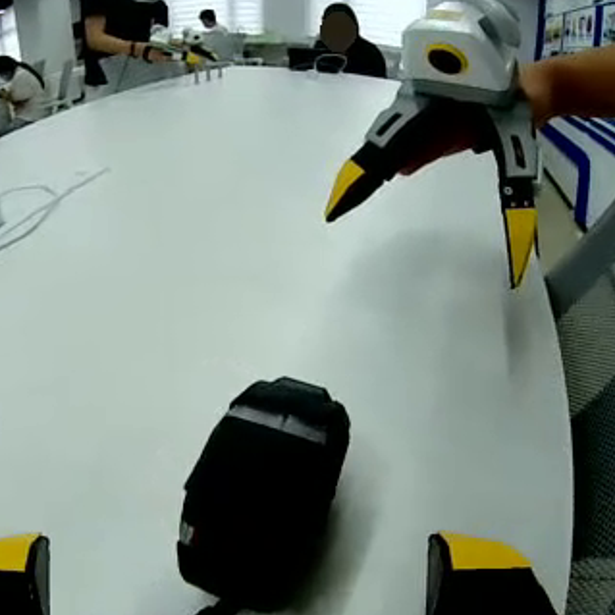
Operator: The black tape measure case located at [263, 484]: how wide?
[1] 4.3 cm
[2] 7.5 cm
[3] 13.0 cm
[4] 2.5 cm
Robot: 1
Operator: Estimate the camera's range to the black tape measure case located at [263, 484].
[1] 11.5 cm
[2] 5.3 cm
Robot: 1
